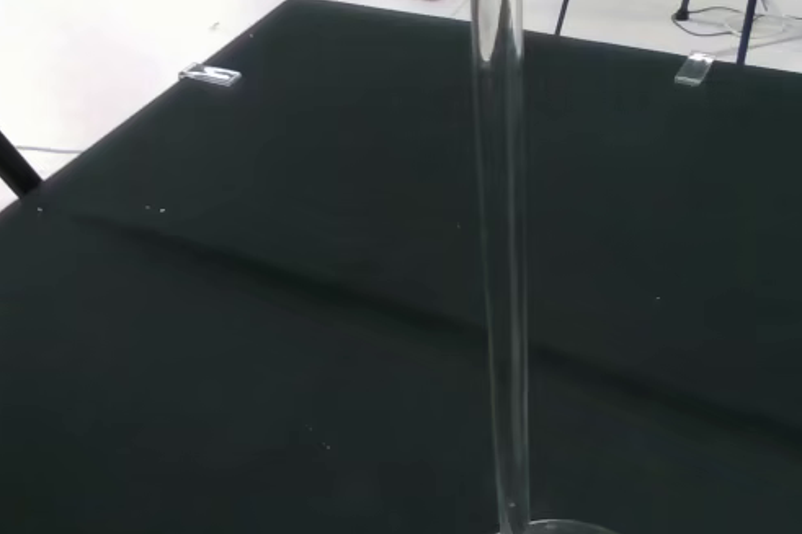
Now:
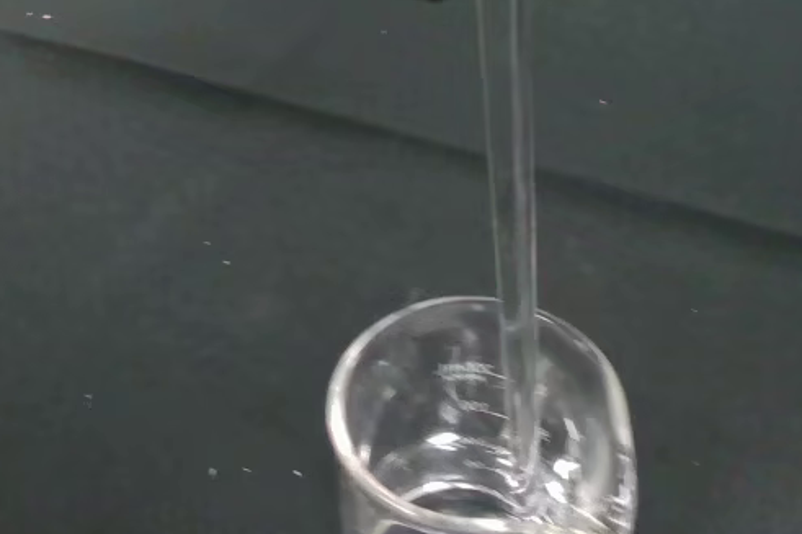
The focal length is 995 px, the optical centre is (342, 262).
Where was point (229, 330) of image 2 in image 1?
[333, 514]
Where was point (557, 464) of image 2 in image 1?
out of view
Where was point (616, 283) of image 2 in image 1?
[678, 476]
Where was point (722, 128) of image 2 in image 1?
[769, 327]
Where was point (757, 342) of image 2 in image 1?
out of view
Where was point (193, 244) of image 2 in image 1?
[297, 429]
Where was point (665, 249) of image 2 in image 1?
[721, 444]
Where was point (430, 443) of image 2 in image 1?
out of view
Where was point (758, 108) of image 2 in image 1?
[801, 308]
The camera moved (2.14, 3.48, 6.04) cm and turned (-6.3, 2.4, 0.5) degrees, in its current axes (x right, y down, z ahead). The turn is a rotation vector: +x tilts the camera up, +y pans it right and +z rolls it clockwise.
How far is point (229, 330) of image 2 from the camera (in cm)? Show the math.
Same point in image 1: (333, 514)
Lens distortion: small
Corrected for the turn = (333, 514) rotated by (6.3, -2.4, -0.5) degrees = (294, 401)
Shift in y = 401 - 330 = 71 px
Pixels from centre = 401 - 262 = 139 px
Depth = (focal length * move down - pixels from centre * move ahead) / shift = (995 * 3.48 - 139 * 6.04) / 71 = (3462.6 - 839.56) / 71 = 2623.04 / 71 = 36.9 cm
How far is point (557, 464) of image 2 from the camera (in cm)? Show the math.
Same point in image 1: out of view, so can't triangulate
Depth ≈ 26.4 cm
